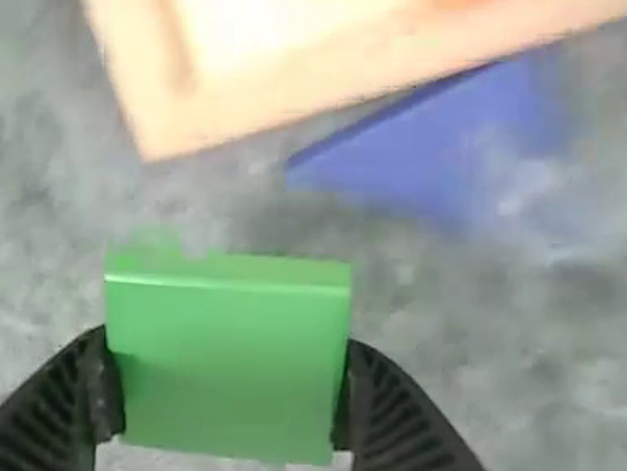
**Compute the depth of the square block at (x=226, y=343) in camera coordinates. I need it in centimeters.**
Looks like 11.8 centimeters.

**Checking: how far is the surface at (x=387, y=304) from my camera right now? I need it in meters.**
0.161 meters from the camera.

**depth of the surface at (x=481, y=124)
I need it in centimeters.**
Looks like 14.1 centimeters.

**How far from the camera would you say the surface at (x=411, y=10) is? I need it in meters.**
Close to 0.131 meters.

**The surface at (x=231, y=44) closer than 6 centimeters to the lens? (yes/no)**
No.

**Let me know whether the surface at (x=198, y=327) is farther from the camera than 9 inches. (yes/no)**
No.

